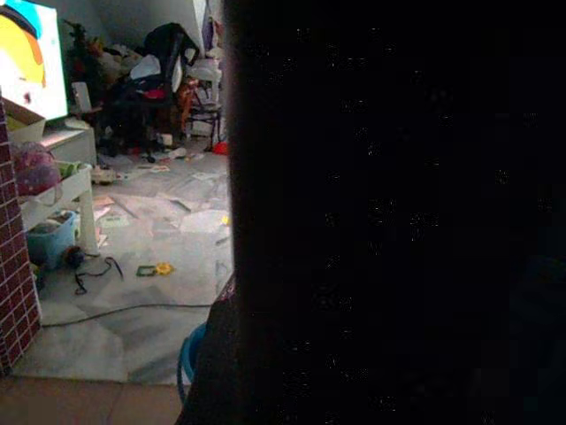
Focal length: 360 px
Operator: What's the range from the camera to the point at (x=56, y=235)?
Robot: The camera is 132.6 centimetres from the point at (x=56, y=235).
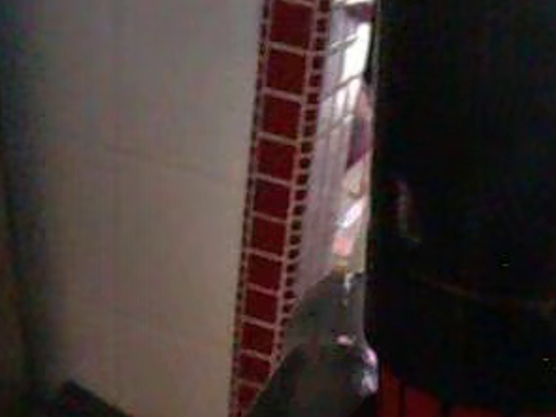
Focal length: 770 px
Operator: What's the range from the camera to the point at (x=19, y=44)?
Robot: The camera is 94.8 centimetres from the point at (x=19, y=44).
